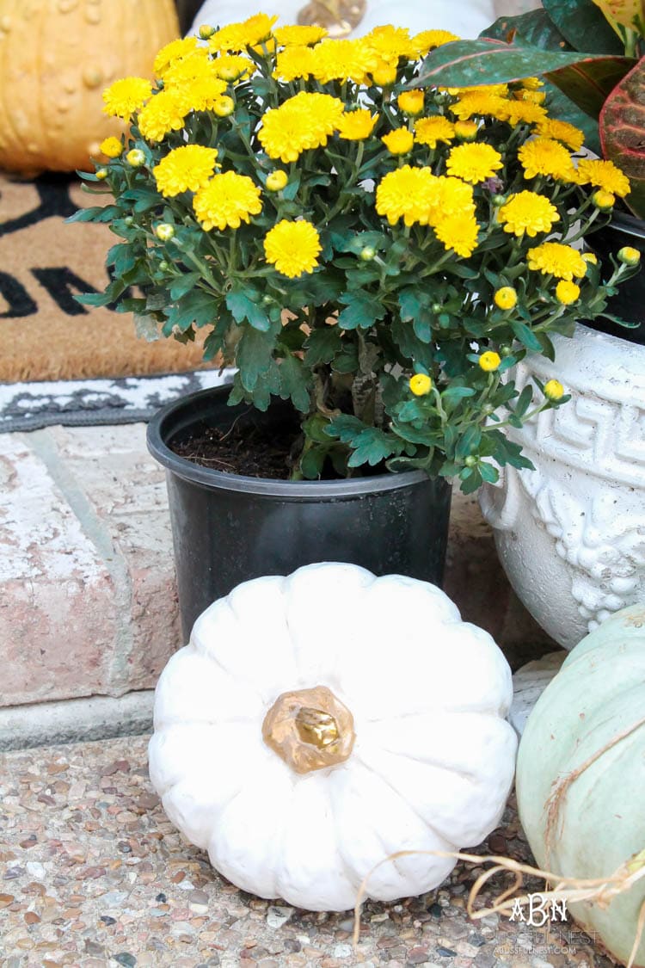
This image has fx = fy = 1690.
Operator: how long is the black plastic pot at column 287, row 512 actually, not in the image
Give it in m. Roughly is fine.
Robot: 0.20m
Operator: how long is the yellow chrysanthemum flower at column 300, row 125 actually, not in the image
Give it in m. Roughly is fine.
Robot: 0.06m
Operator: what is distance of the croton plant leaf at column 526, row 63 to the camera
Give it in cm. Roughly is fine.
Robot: 107cm
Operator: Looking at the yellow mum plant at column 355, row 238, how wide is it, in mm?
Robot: 339mm
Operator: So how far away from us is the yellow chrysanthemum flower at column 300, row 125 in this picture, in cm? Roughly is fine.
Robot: 105cm
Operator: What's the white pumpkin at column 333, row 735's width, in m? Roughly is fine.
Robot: 0.22m
